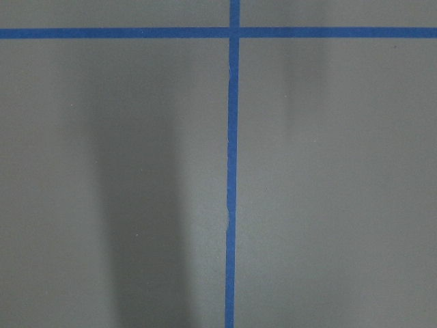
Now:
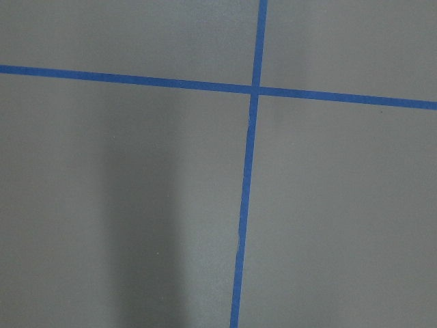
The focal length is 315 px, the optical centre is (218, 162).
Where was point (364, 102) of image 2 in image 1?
[372, 35]
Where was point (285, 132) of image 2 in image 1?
[274, 82]
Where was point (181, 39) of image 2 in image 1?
out of view
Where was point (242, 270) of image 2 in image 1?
[235, 248]
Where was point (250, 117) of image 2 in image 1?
[230, 68]
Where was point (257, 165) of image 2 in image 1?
[243, 126]
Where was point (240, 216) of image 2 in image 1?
[228, 187]
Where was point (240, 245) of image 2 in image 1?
[230, 220]
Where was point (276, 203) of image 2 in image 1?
[269, 170]
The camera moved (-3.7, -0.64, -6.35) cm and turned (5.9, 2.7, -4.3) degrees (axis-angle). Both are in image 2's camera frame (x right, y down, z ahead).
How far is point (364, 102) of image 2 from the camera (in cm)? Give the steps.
Match in image 1: (372, 35)
Lens distortion: small
Corrected for the turn = (372, 35) rotated by (-5.9, -2.7, 4.3) degrees = (357, 84)
Parallax in y = 84 - 102 = -18 px
Pixels from centre = 84 - 162 = -78 px
Depth = (focal length · move down - pixels from centre · move ahead) / parallax = (315 · (-0.64) - (-78) · (-6.35)) / (-18) = (-201.6 - 495.3) / (-18) = -696.9 / (-18) = 38.7 cm
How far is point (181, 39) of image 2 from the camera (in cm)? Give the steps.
Match in image 1: out of view, so can't triangulate
Depth ≈ 39.0 cm
